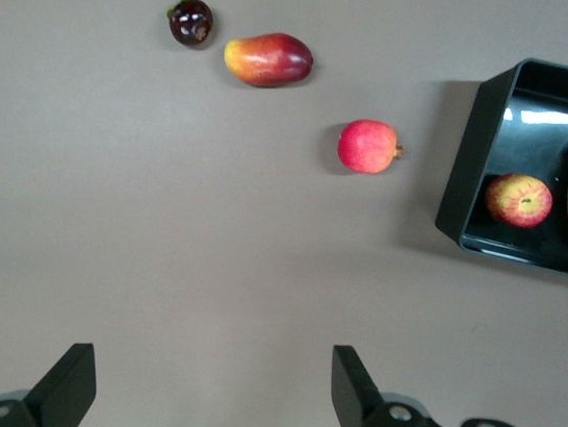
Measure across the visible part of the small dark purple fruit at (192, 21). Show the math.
Physical size ≈ 5.9 cm
Edges: (169, 21), (212, 21)
Size in the image = 212 - 169 = 43 px
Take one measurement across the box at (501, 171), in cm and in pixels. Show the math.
Physical size ≈ 26.6 cm
Edges: (501, 73), (501, 257)
Size in the image = 257 - 73 = 184 px
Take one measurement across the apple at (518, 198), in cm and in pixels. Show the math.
Physical size ≈ 6.8 cm
Edges: (510, 224), (526, 175)
Size in the image = sqrt((526 - 510)^2 + (224 - 175)^2) = 52 px
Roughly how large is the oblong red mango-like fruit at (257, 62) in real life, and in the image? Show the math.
Physical size ≈ 11.4 cm
Edges: (228, 68), (311, 53)
Size in the image = sqrt((311 - 228)^2 + (68 - 53)^2) = 84 px
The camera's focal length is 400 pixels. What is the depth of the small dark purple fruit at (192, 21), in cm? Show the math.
Depth = focal length * physical size / size in the image = 400 * 5.9 / 43 = 54.9 cm
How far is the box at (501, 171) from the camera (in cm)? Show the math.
Depth = focal length * physical size / size in the image = 400 * 26.6 / 184 = 57.8 cm
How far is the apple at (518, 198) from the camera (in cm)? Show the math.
Depth = focal length * physical size / size in the image = 400 * 6.8 / 52 = 52.3 cm
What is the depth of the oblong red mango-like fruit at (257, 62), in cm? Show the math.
Depth = focal length * physical size / size in the image = 400 * 11.4 / 84 = 54.3 cm
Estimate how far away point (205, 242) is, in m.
0.64
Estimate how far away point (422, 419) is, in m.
0.10
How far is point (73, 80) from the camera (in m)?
0.61
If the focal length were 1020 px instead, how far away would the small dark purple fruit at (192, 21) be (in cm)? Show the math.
Depth = focal length * physical size / size in the image = 1020 * 5.9 / 43 = 140.0 cm
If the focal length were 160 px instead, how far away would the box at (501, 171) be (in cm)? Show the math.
Depth = focal length * physical size / size in the image = 160 * 26.6 / 184 = 23.1 cm
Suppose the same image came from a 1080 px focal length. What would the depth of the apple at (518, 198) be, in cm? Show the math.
Depth = focal length * physical size / size in the image = 1080 * 6.8 / 52 = 141.2 cm
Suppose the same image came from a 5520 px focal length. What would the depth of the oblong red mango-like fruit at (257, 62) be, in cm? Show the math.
Depth = focal length * physical size / size in the image = 5520 * 11.4 / 84 = 749.1 cm
